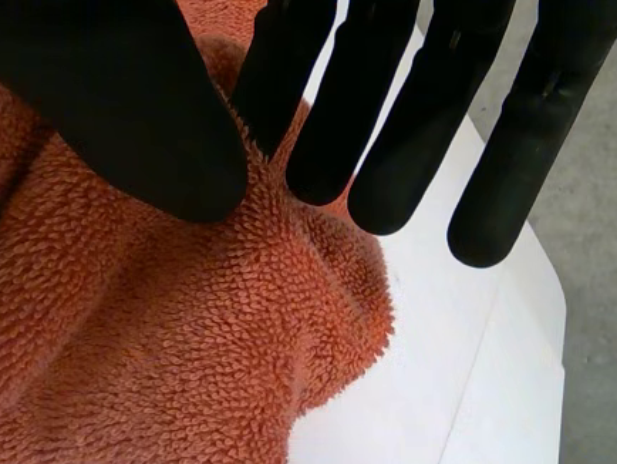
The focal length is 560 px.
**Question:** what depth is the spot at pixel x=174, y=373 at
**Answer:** Around 12.8 centimetres.

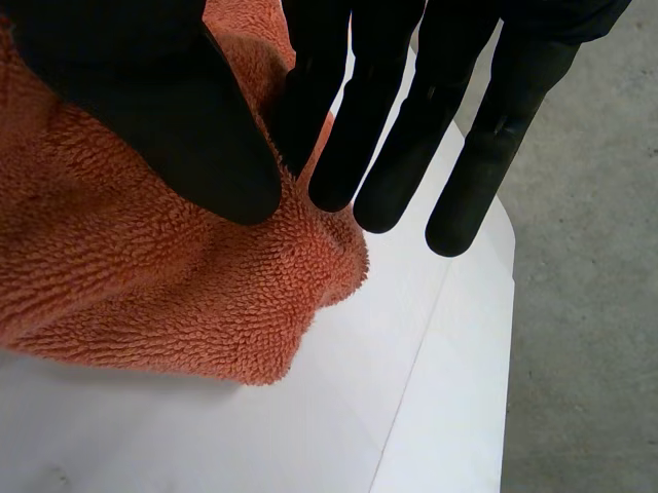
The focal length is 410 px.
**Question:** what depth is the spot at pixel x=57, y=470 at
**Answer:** Around 11.9 centimetres.

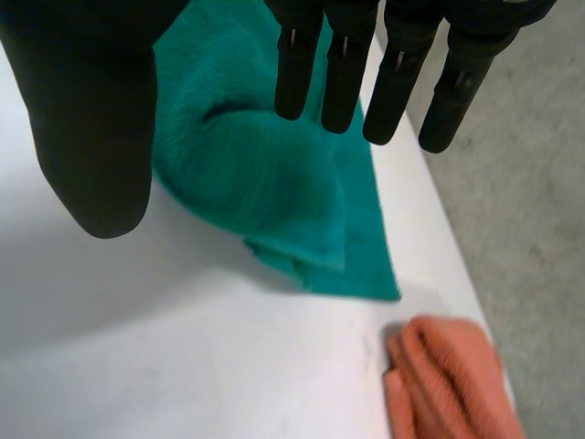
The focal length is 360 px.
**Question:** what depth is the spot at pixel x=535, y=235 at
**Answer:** Around 55.7 centimetres.

